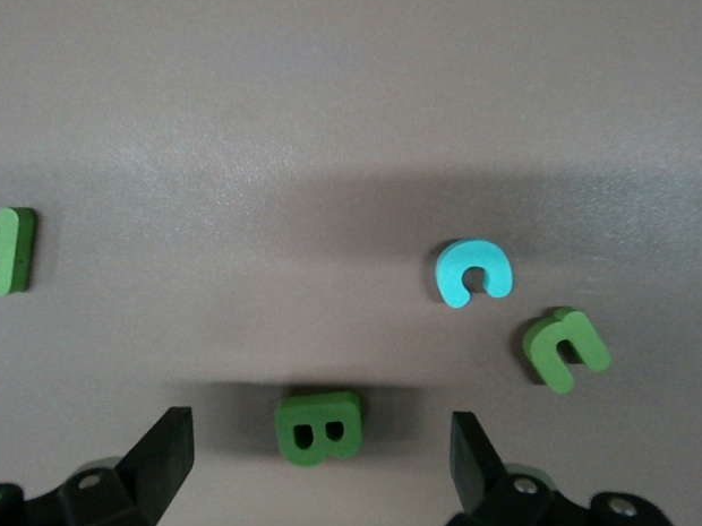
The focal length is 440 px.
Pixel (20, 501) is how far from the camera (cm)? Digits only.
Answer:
10.7
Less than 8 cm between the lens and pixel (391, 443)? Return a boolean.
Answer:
False
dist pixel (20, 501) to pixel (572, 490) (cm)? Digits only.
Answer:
17.8
